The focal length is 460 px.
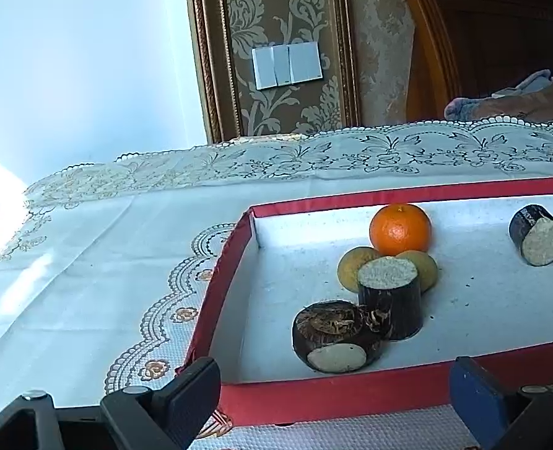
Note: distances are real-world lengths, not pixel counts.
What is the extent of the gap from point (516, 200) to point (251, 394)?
269mm

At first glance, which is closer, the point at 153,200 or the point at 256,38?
the point at 153,200

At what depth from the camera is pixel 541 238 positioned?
26.2 cm

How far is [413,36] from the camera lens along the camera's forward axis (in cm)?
117.6

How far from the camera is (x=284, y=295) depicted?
0.950 feet

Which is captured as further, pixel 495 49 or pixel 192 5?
pixel 495 49

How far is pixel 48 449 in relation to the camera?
0.234 feet

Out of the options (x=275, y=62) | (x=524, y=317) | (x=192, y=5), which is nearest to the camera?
(x=524, y=317)

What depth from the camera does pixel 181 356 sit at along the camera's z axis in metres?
0.251

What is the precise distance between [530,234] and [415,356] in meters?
0.117

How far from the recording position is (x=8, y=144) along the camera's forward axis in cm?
77.1

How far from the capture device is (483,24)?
50.33 inches

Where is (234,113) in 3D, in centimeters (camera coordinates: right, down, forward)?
(-8.9, -22.8, 93.4)

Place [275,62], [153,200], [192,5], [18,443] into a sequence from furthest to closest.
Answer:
1. [275,62]
2. [192,5]
3. [153,200]
4. [18,443]

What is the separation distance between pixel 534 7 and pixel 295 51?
1.227 metres

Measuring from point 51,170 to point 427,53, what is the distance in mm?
973

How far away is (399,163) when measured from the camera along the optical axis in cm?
51.6

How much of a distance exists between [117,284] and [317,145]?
1.204 ft

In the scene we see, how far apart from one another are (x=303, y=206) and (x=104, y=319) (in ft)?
0.541

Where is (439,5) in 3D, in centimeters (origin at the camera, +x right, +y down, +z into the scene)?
(43.9, -62.7, 115.0)

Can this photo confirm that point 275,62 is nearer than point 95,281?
No

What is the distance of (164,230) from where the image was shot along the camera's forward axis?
1.388 feet

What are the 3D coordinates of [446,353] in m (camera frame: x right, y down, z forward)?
(0.085, 0.065, 0.218)
